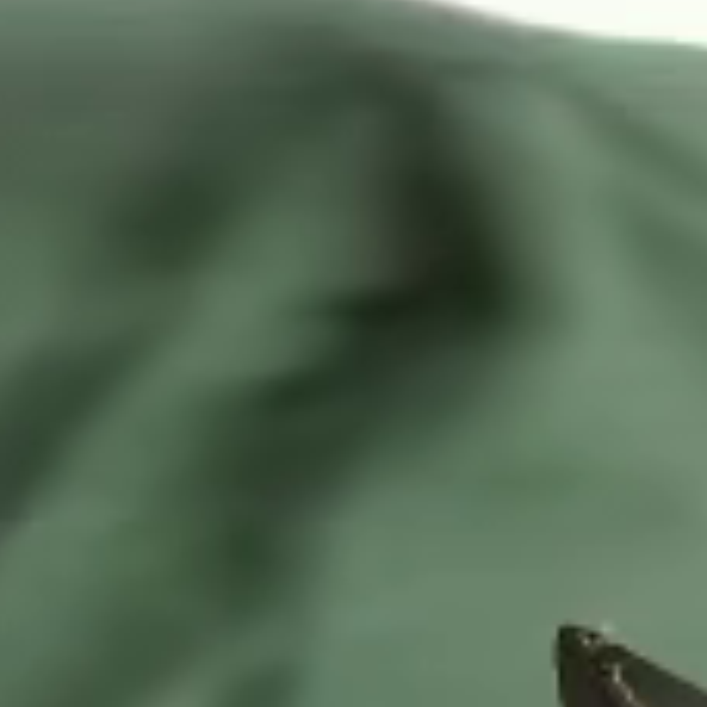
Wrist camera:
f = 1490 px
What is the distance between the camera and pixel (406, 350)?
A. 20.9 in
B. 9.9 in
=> B. 9.9 in
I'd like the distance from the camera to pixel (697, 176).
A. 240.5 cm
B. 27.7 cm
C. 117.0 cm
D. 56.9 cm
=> B. 27.7 cm
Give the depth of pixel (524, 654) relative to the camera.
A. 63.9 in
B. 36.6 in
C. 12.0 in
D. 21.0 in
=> C. 12.0 in
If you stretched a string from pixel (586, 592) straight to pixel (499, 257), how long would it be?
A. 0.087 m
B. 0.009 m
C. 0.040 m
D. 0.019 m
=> A. 0.087 m
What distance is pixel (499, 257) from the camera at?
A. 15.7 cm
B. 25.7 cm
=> B. 25.7 cm
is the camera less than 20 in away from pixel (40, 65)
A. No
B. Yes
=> B. Yes
